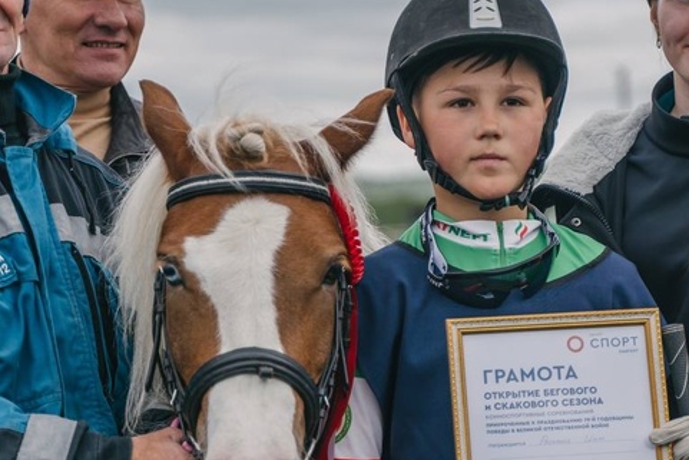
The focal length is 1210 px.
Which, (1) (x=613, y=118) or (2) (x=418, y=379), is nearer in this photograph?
(2) (x=418, y=379)

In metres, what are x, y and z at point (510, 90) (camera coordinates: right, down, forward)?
(0.43, -0.36, 3.16)

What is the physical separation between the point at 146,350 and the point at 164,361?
5.6 inches

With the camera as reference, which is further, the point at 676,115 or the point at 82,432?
the point at 676,115

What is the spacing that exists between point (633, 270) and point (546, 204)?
0.70m

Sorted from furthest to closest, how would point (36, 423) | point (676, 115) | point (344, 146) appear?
point (676, 115) → point (344, 146) → point (36, 423)

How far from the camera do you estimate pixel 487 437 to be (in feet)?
9.14

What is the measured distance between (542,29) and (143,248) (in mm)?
1190

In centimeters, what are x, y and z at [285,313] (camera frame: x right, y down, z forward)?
(-14, 19, 280)

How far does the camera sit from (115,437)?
2.84m

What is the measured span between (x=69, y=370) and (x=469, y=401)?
0.99m

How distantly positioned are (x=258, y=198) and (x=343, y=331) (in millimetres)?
389

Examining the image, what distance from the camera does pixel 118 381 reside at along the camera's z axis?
3214 millimetres

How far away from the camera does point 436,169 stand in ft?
10.4

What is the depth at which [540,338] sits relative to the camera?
2.84 m

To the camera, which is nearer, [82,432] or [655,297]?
[82,432]

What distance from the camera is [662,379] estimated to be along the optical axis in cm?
282

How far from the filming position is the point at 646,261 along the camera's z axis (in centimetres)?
356

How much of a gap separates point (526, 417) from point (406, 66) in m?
1.02

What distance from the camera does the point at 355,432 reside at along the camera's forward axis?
2947 mm

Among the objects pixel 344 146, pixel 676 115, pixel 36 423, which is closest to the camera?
pixel 36 423

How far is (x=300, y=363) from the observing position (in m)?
2.75

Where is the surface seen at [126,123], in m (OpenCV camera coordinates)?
(-0.90, -0.44, 5.01)
